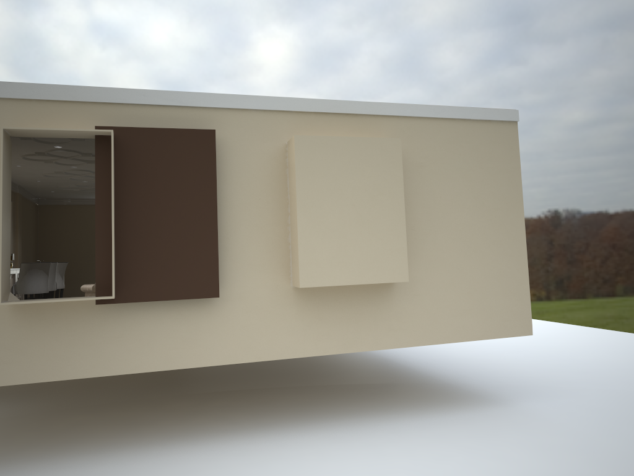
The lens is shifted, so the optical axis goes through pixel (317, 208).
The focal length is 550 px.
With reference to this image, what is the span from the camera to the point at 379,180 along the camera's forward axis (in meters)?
5.11

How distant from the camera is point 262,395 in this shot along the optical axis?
660cm

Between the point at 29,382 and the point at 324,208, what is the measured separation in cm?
279

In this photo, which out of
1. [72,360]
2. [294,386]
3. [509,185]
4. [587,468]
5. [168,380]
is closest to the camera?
[587,468]

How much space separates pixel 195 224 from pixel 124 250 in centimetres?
61

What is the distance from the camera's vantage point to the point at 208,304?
482cm

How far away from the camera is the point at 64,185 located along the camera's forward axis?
33.6 ft

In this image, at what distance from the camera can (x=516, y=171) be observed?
5.91m

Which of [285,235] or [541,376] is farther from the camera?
[541,376]

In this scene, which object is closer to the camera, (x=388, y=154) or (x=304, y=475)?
(x=304, y=475)

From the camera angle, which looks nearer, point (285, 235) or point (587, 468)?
point (587, 468)

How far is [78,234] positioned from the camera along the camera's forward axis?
1238 centimetres

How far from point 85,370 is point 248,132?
97.0 inches

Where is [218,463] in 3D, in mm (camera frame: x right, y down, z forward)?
(-796, 2056, 4419)

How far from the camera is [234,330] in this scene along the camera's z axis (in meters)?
4.87

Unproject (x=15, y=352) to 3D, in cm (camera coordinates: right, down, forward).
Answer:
(-239, 114, 435)

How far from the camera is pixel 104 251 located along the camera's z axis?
4.49m

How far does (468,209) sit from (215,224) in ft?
8.61

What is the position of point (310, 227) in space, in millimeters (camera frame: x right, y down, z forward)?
(-58, 165, 4876)

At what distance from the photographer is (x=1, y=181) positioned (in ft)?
13.8

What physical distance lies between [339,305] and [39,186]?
7506 millimetres

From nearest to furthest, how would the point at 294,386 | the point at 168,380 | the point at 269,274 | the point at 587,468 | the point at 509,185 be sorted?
the point at 587,468, the point at 269,274, the point at 509,185, the point at 294,386, the point at 168,380

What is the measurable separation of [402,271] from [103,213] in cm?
268
